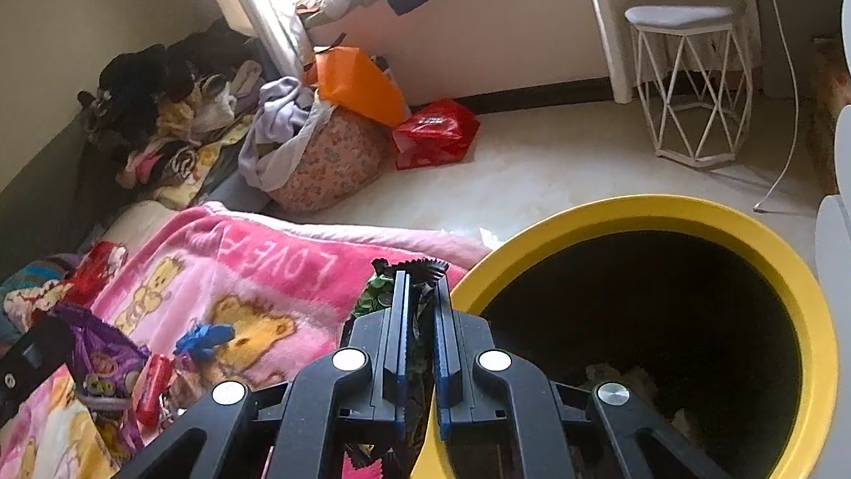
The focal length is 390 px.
To spot the yellow bin at pixel x=682, y=288 near the beginning of an edge-to-edge sweep of the photo, should the sweep begin at the left or right edge?
Options: left | right
=> right
With the camera held level facing south, which way from centre lies the yellow bin at pixel x=682, y=288, east or west?
Options: west | east
=> west
